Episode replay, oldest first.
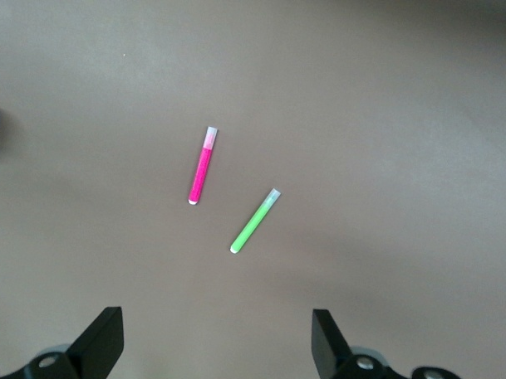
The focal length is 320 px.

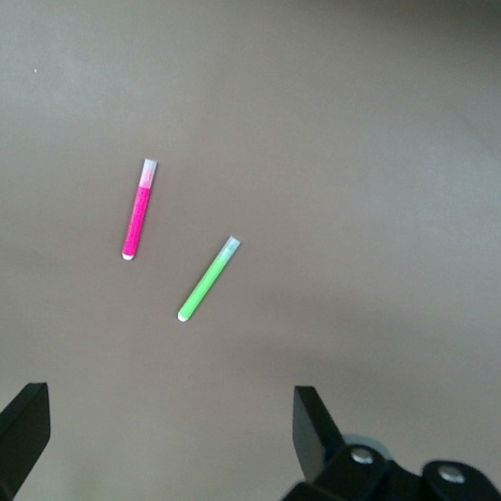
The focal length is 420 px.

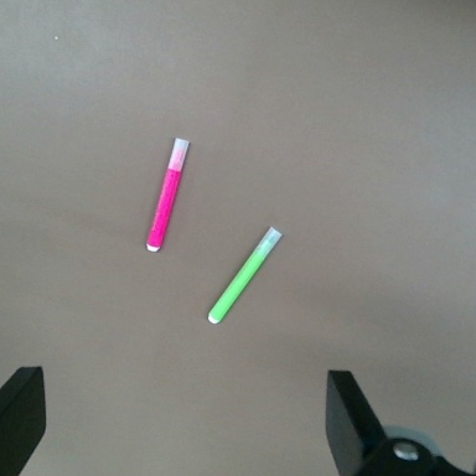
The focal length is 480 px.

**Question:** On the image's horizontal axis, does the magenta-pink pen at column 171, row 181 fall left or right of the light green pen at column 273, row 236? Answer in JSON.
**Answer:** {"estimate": "left"}

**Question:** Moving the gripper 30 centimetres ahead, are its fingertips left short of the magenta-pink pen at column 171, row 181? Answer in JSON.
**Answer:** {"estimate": true}

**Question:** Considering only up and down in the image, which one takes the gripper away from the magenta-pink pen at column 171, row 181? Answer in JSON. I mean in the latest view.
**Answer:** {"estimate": "down"}

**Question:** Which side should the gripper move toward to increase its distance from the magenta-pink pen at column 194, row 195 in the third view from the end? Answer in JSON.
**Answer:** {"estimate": "right"}

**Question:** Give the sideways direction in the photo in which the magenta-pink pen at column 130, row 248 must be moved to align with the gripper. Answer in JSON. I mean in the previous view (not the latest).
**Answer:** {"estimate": "right"}

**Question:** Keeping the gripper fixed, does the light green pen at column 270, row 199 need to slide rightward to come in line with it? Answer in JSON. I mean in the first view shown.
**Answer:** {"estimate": false}

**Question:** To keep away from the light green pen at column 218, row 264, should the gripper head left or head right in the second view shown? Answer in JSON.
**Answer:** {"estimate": "left"}

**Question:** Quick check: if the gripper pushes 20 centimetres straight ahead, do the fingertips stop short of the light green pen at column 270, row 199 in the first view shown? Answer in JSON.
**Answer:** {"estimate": true}

